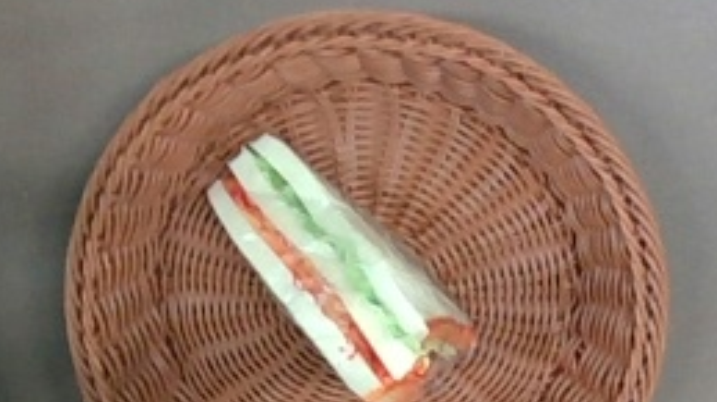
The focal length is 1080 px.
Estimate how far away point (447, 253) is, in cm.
56.4
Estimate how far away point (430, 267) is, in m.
0.56
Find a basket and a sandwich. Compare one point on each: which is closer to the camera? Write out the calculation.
Basket: pixel (552, 395), depth ~ 57.5 cm
Sandwich: pixel (339, 270), depth ~ 48.6 cm
Compare the depths: 48.6 < 57.5
Closer to the camera: sandwich
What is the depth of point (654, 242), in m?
0.51
